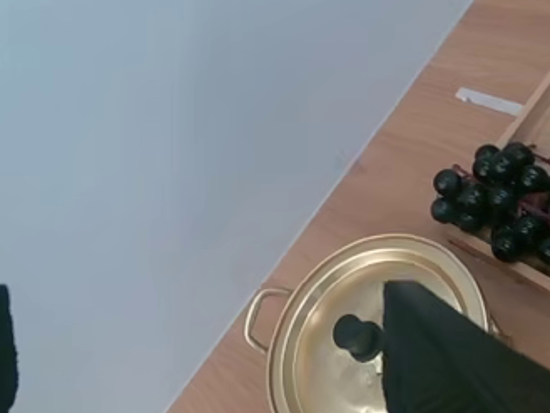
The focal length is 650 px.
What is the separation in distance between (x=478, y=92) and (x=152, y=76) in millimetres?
298

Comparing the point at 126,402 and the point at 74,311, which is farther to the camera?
the point at 126,402

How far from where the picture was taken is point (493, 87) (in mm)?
584

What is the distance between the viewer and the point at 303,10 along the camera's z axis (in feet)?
1.819

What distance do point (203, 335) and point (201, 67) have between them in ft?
0.856

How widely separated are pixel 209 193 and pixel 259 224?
0.226 ft

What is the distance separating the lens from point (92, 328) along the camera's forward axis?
1.850ft

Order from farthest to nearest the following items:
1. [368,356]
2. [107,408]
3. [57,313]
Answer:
[107,408] > [57,313] > [368,356]

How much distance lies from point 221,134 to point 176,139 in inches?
1.68

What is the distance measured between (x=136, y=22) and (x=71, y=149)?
108 mm

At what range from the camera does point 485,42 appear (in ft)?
2.023

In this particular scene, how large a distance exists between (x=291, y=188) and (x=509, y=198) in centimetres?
22.2

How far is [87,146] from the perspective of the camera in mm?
495

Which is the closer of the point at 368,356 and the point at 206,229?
the point at 368,356

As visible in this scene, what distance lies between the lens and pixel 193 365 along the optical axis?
0.641 metres

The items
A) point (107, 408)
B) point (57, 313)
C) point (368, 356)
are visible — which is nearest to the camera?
point (368, 356)

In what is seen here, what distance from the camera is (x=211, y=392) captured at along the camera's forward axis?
62.1cm

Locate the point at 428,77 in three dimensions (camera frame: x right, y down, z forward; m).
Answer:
(0.154, -0.130, 0.644)

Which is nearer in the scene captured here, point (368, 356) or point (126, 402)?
point (368, 356)

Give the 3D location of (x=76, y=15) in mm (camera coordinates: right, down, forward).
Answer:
(-142, -136, 450)

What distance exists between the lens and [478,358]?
0.275ft

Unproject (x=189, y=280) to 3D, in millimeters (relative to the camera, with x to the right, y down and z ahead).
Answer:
(-78, 66, 601)

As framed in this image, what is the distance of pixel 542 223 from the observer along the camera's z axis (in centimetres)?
44.7
